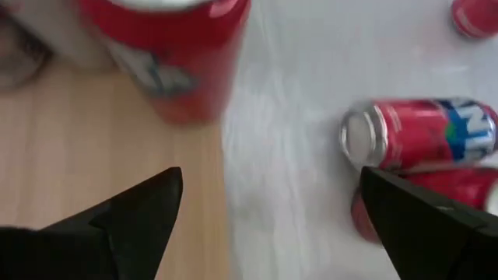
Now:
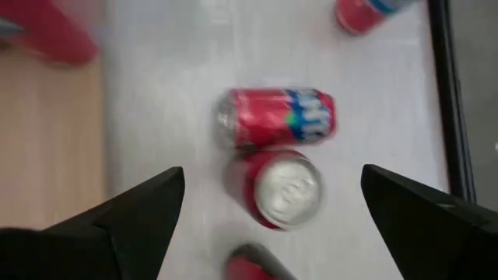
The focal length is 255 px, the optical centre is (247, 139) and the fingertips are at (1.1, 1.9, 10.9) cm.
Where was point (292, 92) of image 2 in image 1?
[444, 102]
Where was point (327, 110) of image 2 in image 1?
[491, 121]
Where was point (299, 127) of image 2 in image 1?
[461, 143]
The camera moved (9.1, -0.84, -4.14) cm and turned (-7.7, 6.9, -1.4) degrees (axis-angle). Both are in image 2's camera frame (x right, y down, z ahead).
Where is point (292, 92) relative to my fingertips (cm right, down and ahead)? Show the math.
Same point in image 1: (444, 102)
Lens distortion: small
Without the rotation = (444, 102) rotated by (7.7, -6.9, 1.4) degrees = (404, 75)
Shift in x = 404 − 292 = 112 px
Pixels from centre = 404 − 247 = 157 px
Depth = (focal length × move right − pixels from centre × move ahead) ÷ shift = (255 × 9.1 − 157 × (-4.14)) ÷ 112 = (2320.5 − (-649.98)) ÷ 112 = 2970.48 ÷ 112 = 26.5 cm
Right of the camera = (x − centre x) × depth ÷ focal length = (292 − 247) × 26.5 ÷ 255 = 4.7 cm
Down from the camera = (y − centre y) × depth ÷ focal length = (92 − 139) × 26.5 ÷ 255 = -4.9 cm
Offset = (right, down, depth) − fingertips = (4.7, -4.9, 26.5) − (1.1, 1.9, 10.9) = (3.6, -6.8, 15.6) cm
Between the fingers? no
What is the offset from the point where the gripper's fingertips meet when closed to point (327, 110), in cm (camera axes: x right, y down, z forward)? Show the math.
Same point in image 1: (491, 121)
Lens distortion: small
Without the rotation = (491, 121) rotated by (7.7, -6.9, 1.4) degrees = (442, 95)
Shift in x = 442 − 327 = 115 px
Pixels from centre = 442 − 247 = 195 px
Depth = (focal length × move right − pixels from centre × move ahead) ÷ shift = (255 × 9.1 − 195 × (-4.14)) ÷ 115 = (2320.5 − (-807.3)) ÷ 115 = 3127.8 ÷ 115 = 27.2 cm
Right of the camera = (x − centre x) × depth ÷ focal length = (327 − 247) × 27.2 ÷ 255 = 8.5 cm
Down from the camera = (y − centre y) × depth ÷ focal length = (110 − 139) × 27.2 ÷ 255 = -3.1 cm
Offset = (right, down, depth) − fingertips = (8.5, -3.1, 27.2) − (1.1, 1.9, 10.9) = (7.4, -5.0, 16.3) cm
Between the fingers? no
